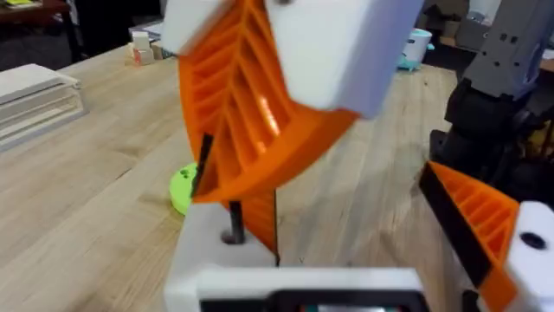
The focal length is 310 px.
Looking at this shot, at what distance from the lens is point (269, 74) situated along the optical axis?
0.345 ft

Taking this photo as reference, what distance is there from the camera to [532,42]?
338 mm

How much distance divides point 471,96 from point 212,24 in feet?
1.254

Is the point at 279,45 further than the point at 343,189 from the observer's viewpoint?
No

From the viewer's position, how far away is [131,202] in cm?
36.4

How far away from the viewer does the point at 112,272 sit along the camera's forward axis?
0.294 m

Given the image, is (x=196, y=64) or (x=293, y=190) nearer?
(x=196, y=64)

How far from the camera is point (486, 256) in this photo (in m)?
0.138

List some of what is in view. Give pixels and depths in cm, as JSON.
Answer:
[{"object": "holder", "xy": [216, 259], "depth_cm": 11.9}]

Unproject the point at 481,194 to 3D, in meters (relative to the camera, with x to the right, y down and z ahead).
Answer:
(0.107, 0.018, 0.164)

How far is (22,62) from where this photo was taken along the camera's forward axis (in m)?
2.520

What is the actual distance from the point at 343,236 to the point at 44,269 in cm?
29.7

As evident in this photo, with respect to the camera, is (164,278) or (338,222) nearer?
(164,278)

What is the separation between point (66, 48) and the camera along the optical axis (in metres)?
2.826

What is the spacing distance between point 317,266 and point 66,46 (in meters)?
3.362

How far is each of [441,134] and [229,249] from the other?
1.694 feet

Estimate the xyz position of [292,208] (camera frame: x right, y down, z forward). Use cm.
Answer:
(2.1, 6.0, 38.4)

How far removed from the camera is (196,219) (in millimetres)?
168
